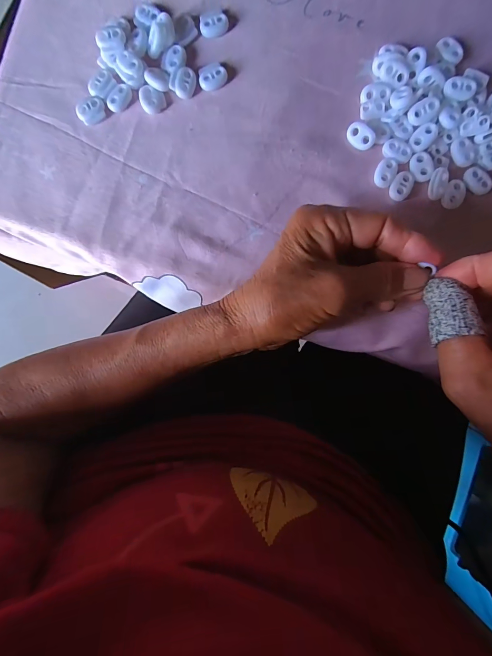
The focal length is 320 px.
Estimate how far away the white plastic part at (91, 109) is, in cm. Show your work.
Opposite edges: (75, 111), (106, 111)
True size ≈ 2.4 cm
Size in the image = 106 − 75 = 31 px
Depth = focal length × true size / size in the image = 320 × 2.4 / 31 = 24.8 cm
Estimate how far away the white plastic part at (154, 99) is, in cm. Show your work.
Opposite edges: (149, 85), (149, 114)
True size ≈ 2.3 cm
Size in the image = 114 − 85 = 29 px
Depth = focal length × true size / size in the image = 320 × 2.3 / 29 = 25.4 cm
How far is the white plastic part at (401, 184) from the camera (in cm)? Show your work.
Opposite edges: (410, 172), (393, 200)
True size ≈ 2.5 cm
Size in the image = √((410 − 393)² + (200 − 172)²) = 33 px
Depth = focal length × true size / size in the image = 320 × 2.5 / 33 = 24.2 cm
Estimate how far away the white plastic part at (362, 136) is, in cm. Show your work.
Opposite edges: (346, 135), (375, 135)
True size ≈ 2.3 cm
Size in the image = 375 − 346 = 29 px
Depth = focal length × true size / size in the image = 320 × 2.3 / 29 = 25.4 cm
